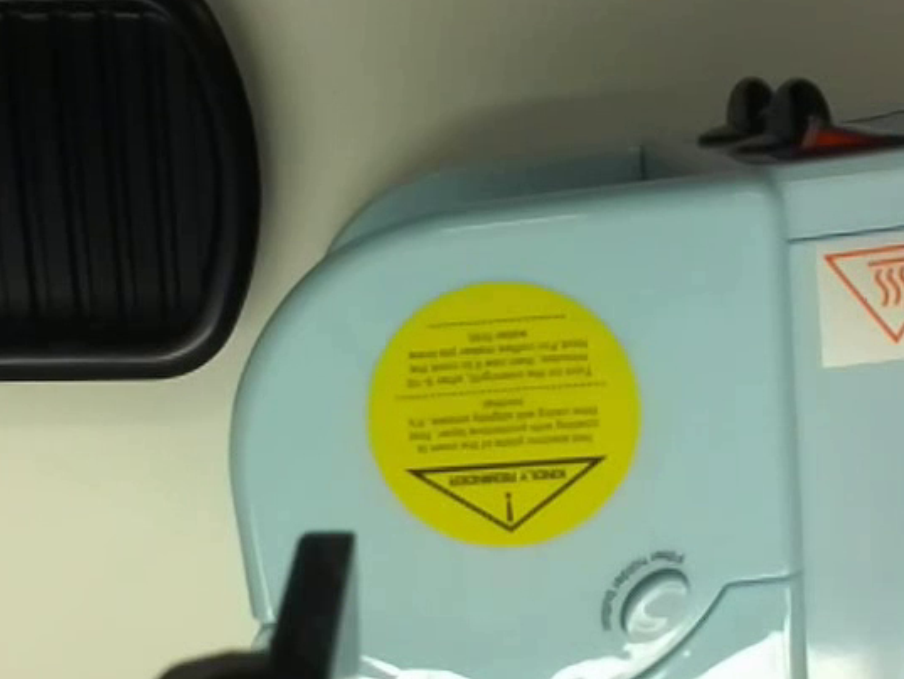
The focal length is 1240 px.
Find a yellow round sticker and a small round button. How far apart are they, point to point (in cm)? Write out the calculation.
Yellow round sticker: pixel (502, 415), depth ≈ 29.5 cm
Small round button: pixel (654, 605), depth ≈ 30.5 cm
Gap across the image ≈ 6.0 cm
Depth gap = 30.5 − 29.5 = 1.0 cm
Straight-line distance = √(gap across the image² + depth gap²) = √(6.0² + 1.0²) = 6.1 cm
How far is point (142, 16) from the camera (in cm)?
46.8
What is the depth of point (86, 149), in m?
0.489
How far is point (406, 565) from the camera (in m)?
0.306
